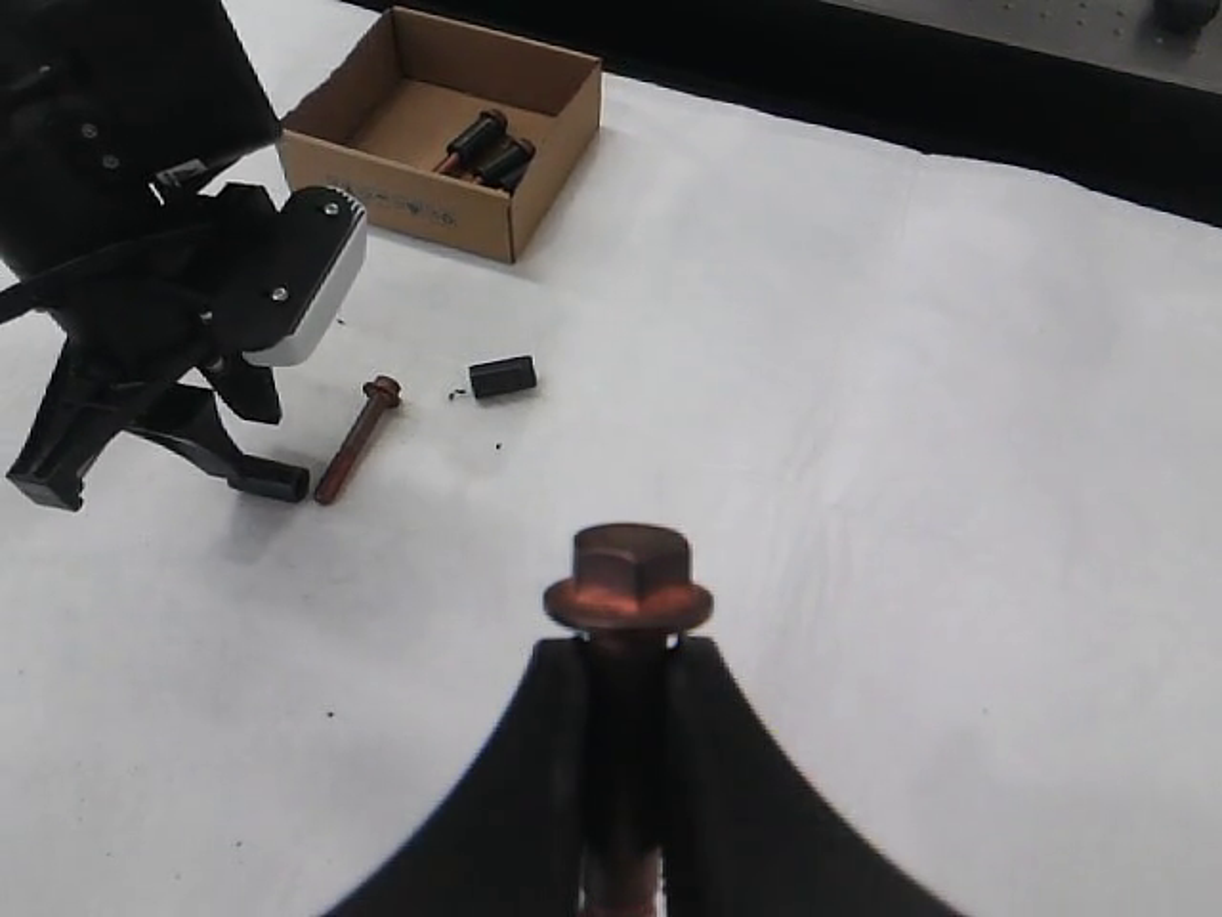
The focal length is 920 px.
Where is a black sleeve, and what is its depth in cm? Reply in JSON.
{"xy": [501, 375], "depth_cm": 50.0}
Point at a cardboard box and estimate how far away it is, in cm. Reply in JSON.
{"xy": [411, 201], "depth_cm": 55.5}
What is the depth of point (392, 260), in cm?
56.5
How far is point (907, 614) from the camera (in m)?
0.442
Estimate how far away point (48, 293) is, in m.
0.291
